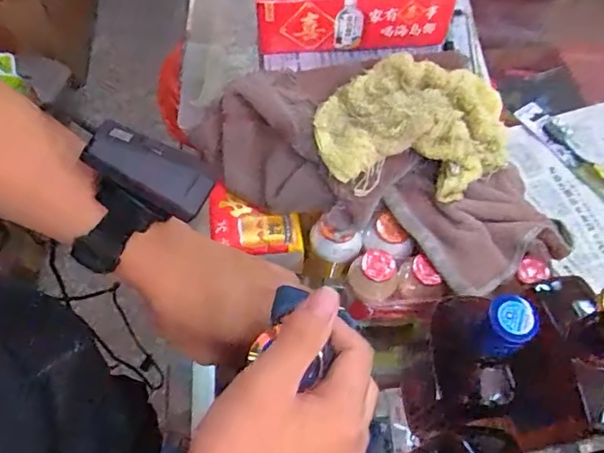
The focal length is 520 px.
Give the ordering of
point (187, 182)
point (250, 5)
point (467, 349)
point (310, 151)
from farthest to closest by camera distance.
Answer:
point (250, 5)
point (310, 151)
point (467, 349)
point (187, 182)

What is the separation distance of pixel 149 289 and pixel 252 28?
394 mm

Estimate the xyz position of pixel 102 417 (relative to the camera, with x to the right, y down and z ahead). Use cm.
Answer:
(-13.4, 12.9, 35.2)

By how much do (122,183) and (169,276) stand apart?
6.5cm

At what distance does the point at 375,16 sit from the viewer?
1.585 feet

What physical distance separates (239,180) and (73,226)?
21.6 cm

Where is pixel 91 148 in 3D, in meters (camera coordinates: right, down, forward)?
(-0.110, -0.041, 0.274)

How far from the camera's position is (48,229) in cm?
30.3

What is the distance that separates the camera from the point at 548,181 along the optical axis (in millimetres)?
594

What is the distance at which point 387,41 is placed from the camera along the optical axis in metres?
0.520

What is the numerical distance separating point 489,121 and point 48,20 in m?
1.586

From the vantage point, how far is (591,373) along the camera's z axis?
1.127 ft

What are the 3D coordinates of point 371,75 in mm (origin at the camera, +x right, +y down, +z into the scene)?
(63, -138, 477)

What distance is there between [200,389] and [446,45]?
0.413m

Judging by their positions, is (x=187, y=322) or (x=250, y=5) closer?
(x=187, y=322)

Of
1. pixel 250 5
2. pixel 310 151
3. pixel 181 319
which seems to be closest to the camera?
pixel 181 319

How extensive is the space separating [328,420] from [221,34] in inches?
20.55

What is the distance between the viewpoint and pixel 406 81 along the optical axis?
47.6 cm

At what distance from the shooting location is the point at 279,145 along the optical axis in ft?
1.547

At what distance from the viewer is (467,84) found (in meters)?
0.490

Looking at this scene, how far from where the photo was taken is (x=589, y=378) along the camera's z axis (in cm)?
34.4

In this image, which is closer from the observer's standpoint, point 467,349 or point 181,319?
point 181,319

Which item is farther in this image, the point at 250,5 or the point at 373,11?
the point at 250,5
